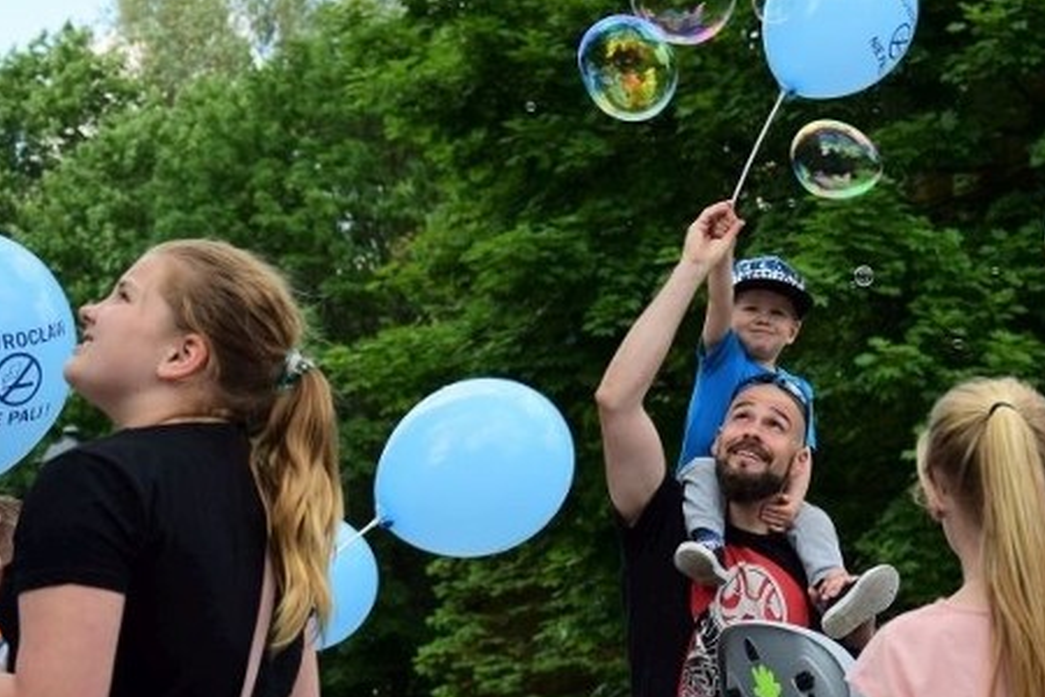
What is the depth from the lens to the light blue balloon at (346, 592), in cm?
743.0
